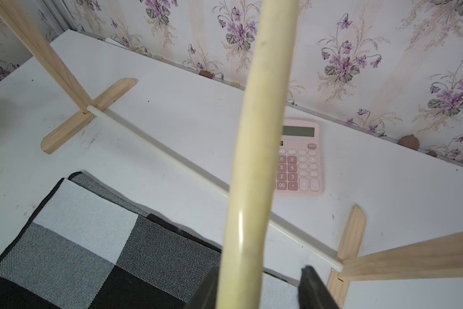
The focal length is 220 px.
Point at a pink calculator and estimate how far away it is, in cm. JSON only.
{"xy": [299, 166], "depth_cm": 43.8}
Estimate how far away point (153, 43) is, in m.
0.596
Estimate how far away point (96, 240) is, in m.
0.361
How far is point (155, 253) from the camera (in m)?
0.357
